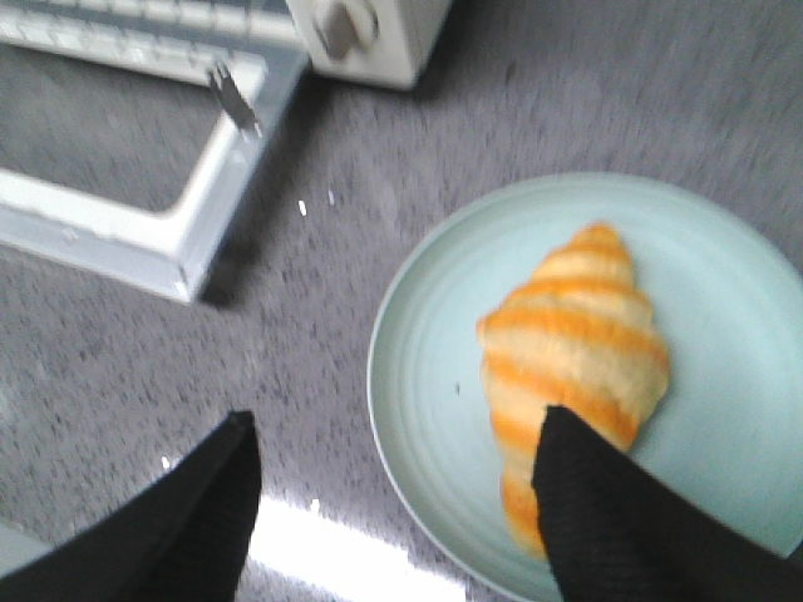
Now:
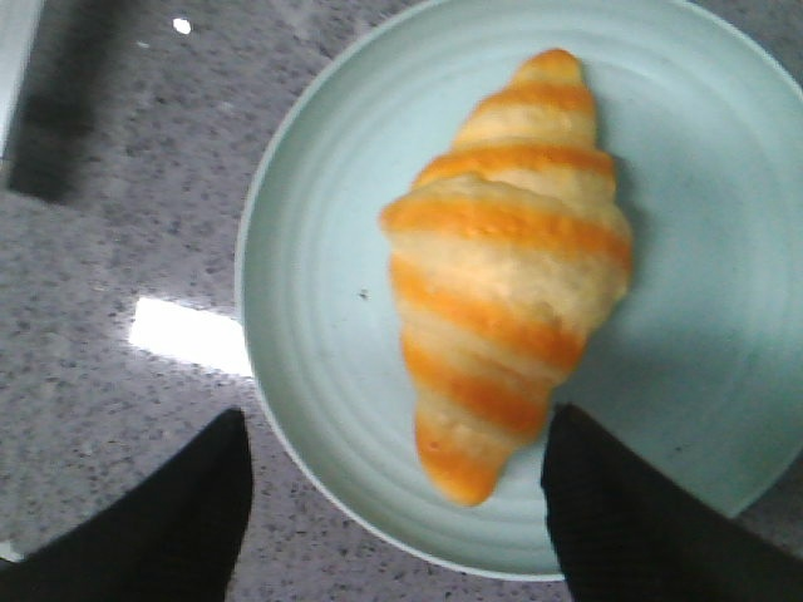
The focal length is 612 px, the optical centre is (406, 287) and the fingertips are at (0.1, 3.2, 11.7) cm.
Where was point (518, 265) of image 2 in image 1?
[587, 355]
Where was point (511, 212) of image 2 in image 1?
[579, 317]
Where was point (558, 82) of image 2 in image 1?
[605, 242]
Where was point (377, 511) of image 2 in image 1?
[467, 554]
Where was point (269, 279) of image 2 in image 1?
[387, 372]
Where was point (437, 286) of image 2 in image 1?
[525, 369]
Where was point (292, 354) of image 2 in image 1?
[402, 431]
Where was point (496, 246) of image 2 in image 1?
[570, 340]
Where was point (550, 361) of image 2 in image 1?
[613, 433]
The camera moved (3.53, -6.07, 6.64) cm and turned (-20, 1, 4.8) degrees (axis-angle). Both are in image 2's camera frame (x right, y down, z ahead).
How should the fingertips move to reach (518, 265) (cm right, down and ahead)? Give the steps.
In image 1: (587, 355)
Lens distortion: small
Corrected for the turn = (587, 355) rotated by (20, -1, -4.8) degrees = (576, 123)
Parallax in y = 123 − 265 = -142 px
Pixels from centre = 123 − 287 = -164 px
Depth = (focal length × move down − pixels from centre × move ahead) / parallax = (612 × (-6.07) − (-164) × 6.64) / (-142) = (-3714.84 − (-1088.96)) / (-142) = -2625.88 / (-142) = 18.5 cm
Right of the camera = (x − centre x) × depth / focal length = (518 − 406) × 18.5 / 612 = 3.4 cm
Down from the camera = (y − centre y) × depth / focal length = (265 − 287) × 18.5 / 612 = -0.7 cm
Offset = (right, down, depth) − fingertips = (3.4, -0.7, 18.5) − (0.1, 3.2, 11.7) = (3.3, -3.9, 6.8) cm
Between the fingers? no
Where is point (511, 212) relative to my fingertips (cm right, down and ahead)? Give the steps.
In image 1: (579, 317)
Lens distortion: small
Corrected for the turn = (579, 317) rotated by (20, -1, -4.8) degrees = (568, 83)
Parallax in y = 83 − 212 = -129 px
Pixels from centre = 83 − 287 = -204 px
Depth = (focal length × move down − pixels from centre × move ahead) / parallax = (612 × (-6.07) − (-204) × 6.64) / (-129) = (-3714.84 − (-1354.56)) / (-129) = -2360.28 / (-129) = 18.3 cm
Right of the camera = (x − centre x) × depth / focal length = (511 − 406) × 18.3 / 612 = 3.1 cm
Down from the camera = (y − centre y) × depth / focal length = (212 − 287) × 18.3 / 612 = -2.2 cm
Offset = (right, down, depth) − fingertips = (3.1, -2.2, 18.3) − (0.1, 3.2, 11.7) = (3.0, -5.4, 6.6) cm
Between the fingers? no
